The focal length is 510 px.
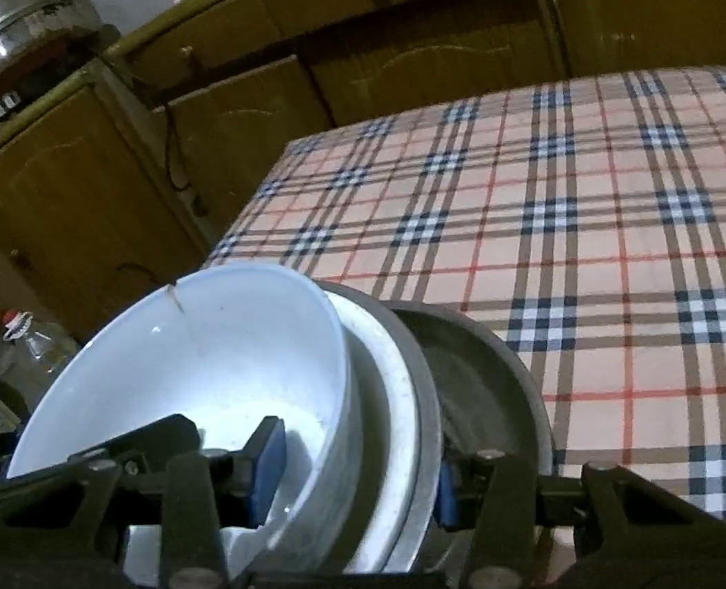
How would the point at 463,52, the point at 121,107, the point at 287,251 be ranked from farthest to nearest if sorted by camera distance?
1. the point at 121,107
2. the point at 463,52
3. the point at 287,251

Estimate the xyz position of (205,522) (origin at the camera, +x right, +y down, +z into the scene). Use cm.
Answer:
(-2.3, 3.3, 6.7)

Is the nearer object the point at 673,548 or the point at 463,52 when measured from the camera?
the point at 673,548

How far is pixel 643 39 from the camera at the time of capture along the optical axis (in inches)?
20.88

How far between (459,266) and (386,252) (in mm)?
65

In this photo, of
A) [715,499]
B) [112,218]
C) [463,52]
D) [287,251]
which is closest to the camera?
[715,499]

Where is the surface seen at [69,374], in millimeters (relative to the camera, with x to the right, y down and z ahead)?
(-102, 28, 158)

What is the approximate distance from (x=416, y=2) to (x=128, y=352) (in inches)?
25.01

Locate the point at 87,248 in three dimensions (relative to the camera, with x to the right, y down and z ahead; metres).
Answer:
(-0.586, -0.102, 0.982)

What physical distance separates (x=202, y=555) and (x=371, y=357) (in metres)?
0.078

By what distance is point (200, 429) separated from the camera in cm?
16.9

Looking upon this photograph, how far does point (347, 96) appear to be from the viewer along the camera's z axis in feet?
2.510

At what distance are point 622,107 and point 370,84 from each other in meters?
0.423

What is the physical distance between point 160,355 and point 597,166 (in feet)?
1.114

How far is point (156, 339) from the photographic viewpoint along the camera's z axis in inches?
6.67

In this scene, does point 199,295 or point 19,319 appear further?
point 19,319

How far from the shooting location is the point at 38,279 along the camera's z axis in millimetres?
966

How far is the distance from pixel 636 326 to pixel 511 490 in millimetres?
211

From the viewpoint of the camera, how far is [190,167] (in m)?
0.974

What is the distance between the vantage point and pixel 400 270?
36.4 cm

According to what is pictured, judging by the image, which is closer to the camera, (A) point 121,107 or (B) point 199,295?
(B) point 199,295

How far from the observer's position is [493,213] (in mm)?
370

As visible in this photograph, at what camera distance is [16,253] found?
0.917 meters
